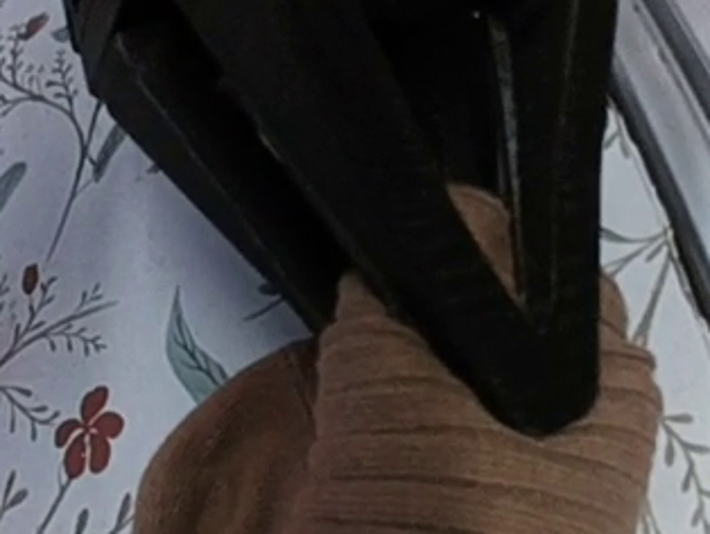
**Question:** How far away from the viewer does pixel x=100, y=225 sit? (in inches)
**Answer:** Roughly 7.0 inches.

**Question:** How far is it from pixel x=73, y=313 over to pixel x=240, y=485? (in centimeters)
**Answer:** It's about 7.2 centimeters.

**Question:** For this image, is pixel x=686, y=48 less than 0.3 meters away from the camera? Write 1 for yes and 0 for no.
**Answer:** 1

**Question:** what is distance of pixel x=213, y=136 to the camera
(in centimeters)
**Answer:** 10.6 centimeters, roughly.

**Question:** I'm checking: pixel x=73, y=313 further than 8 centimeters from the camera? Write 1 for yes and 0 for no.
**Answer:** 1

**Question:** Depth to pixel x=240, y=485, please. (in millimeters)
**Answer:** Roughly 117 millimeters from the viewpoint.

